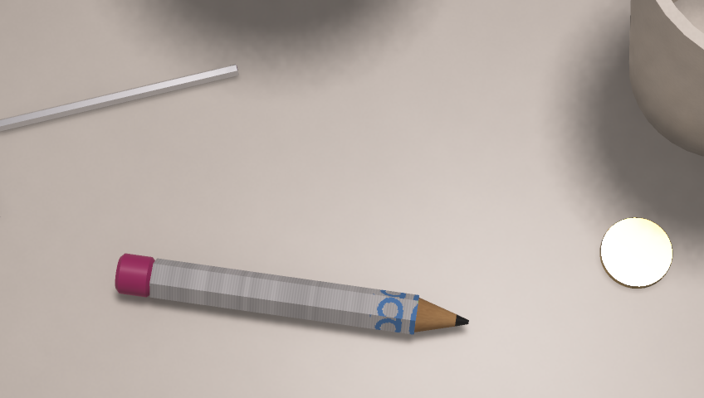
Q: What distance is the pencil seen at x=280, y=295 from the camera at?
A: 19.1 in
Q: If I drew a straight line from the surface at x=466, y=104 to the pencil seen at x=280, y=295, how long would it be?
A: 2.9 in
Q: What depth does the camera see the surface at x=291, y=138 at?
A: 20.0 in
